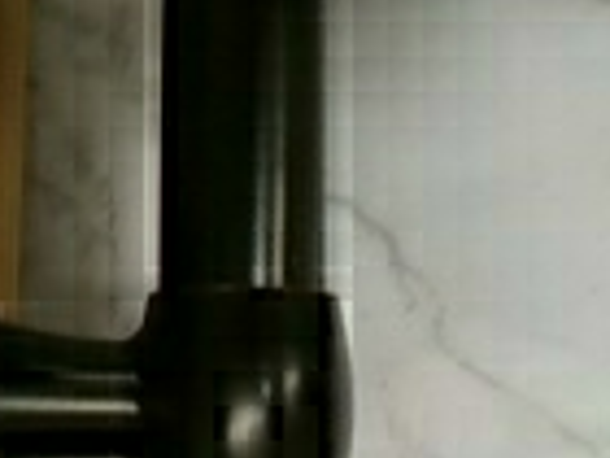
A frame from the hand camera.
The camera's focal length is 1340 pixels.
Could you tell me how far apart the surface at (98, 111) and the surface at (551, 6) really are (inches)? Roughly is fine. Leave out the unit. 3
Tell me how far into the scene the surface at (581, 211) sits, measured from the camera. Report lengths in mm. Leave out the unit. 257
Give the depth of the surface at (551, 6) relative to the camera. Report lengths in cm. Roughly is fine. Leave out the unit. 26
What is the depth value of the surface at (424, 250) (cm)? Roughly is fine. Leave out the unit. 26
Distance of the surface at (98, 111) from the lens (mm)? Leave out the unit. 248
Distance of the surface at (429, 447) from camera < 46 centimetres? yes
